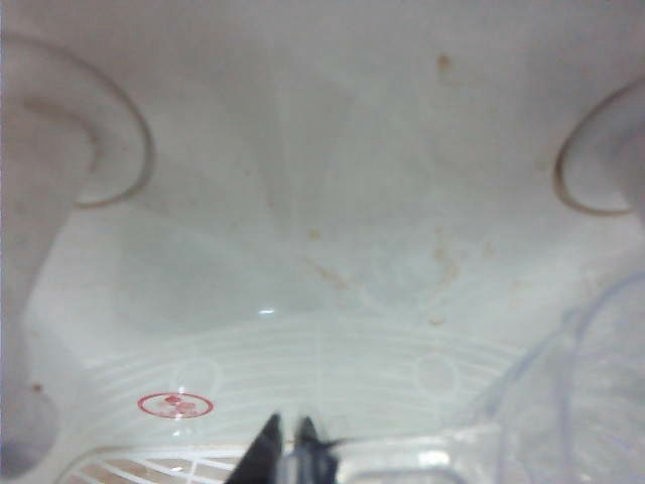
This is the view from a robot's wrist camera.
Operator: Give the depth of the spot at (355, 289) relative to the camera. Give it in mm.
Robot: About 112 millimeters.
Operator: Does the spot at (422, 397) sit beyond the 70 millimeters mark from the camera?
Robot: Yep.
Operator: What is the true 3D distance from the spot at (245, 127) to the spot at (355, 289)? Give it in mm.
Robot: About 52 millimeters.
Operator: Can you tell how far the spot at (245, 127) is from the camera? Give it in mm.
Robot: About 74 millimeters.
